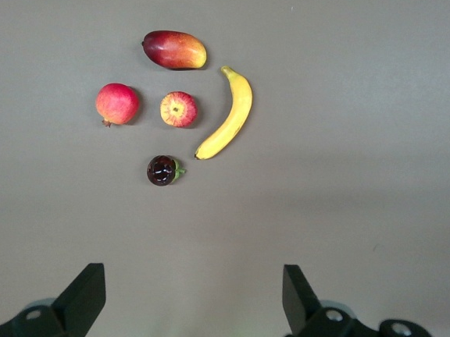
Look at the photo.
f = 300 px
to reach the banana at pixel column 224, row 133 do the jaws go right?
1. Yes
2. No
1. Yes
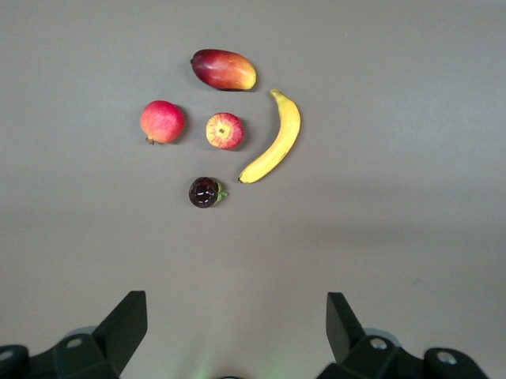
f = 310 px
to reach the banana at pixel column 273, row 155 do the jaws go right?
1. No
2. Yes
2. Yes
